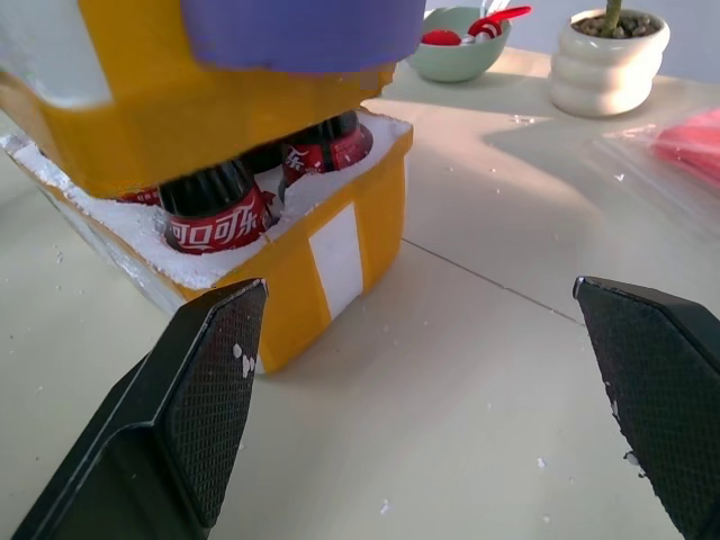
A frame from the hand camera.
Question: How far apart, point to point, are the green bowl near (462, 51) and the white pot near (608, 56)? Answer in a sentence.
Answer: The distance is about 0.15 m.

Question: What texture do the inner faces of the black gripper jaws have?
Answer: They have a fine, grid-like texture.

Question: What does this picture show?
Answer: Black gripper jaws reach over a pale tabletop with a yellow and white foam box of dark, red-labelled bottles, its lid partly raised, and a bowl and a potted plant in the background.

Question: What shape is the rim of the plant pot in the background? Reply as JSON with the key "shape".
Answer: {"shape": "round"}

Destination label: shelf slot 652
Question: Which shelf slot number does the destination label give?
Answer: The label gives shelf slot 652.

